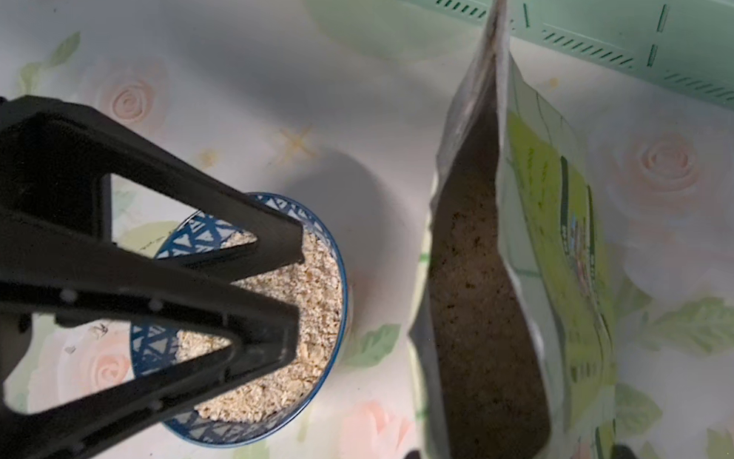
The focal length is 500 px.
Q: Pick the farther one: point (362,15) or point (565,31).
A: Point (362,15) is deeper.
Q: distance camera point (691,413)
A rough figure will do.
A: Estimated at 0.24m.
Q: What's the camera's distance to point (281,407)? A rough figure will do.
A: That's 0.29m.
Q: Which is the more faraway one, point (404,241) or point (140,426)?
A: Point (404,241) is further away.
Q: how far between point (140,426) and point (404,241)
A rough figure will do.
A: roughly 0.21m
